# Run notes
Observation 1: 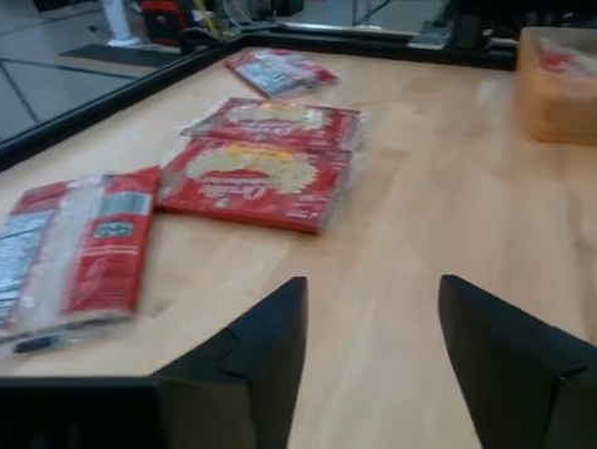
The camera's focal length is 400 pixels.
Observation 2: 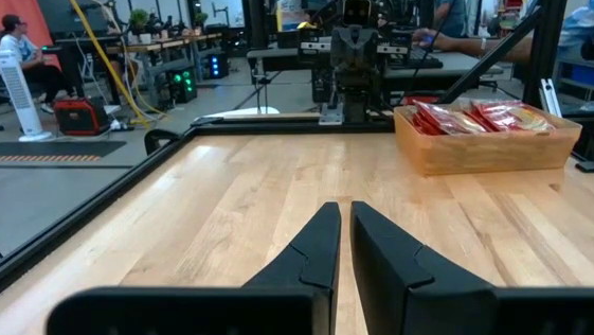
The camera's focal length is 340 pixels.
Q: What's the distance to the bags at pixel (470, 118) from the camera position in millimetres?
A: roughly 587 millimetres
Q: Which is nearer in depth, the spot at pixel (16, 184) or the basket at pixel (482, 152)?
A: the basket at pixel (482, 152)
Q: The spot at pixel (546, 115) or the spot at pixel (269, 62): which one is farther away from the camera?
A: the spot at pixel (269, 62)
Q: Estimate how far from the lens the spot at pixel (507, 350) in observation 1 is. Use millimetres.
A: roughly 66 millimetres
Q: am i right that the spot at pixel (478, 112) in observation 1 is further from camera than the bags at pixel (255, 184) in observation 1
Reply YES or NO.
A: YES
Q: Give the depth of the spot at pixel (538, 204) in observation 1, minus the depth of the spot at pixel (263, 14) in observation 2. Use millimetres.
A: -811 millimetres
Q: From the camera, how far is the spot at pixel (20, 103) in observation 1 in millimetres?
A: roughly 2936 millimetres
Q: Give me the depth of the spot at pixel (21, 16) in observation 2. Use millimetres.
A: roughly 3711 millimetres
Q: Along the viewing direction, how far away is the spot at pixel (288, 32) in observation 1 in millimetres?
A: roughly 718 millimetres
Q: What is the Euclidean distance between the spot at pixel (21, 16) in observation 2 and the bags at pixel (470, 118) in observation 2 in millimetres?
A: roughly 4715 millimetres
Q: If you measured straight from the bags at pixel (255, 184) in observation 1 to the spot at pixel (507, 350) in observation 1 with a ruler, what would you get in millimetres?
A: roughly 286 millimetres
